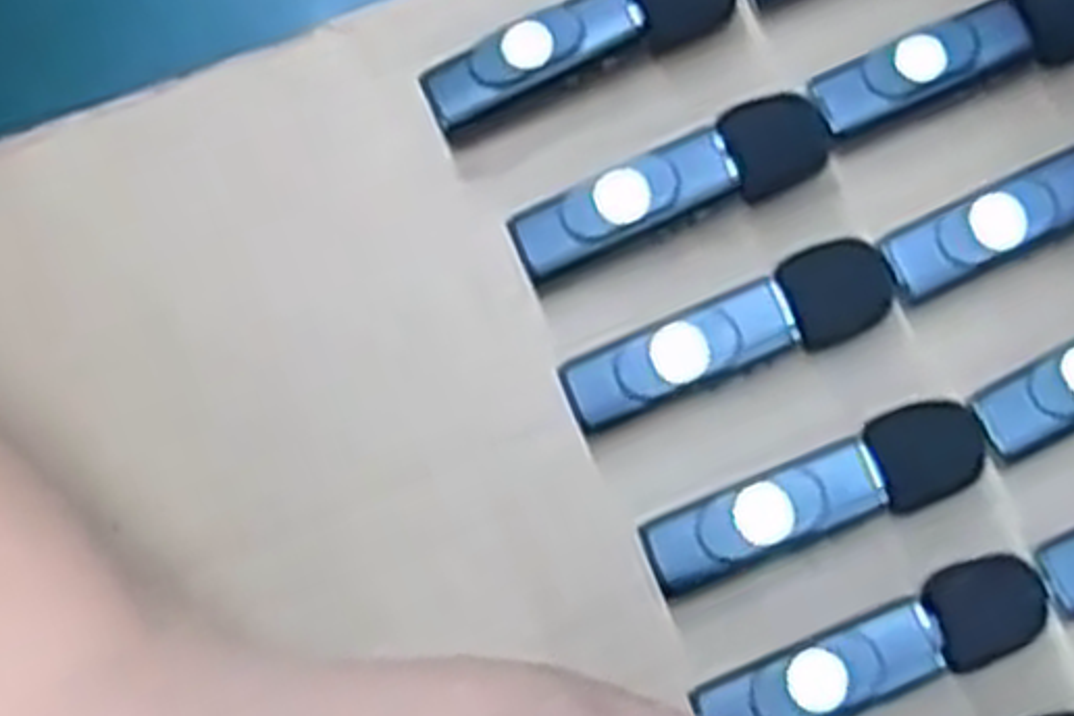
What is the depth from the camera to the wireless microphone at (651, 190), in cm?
31.3
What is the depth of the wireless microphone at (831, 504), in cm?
29.5
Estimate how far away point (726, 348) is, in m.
0.297
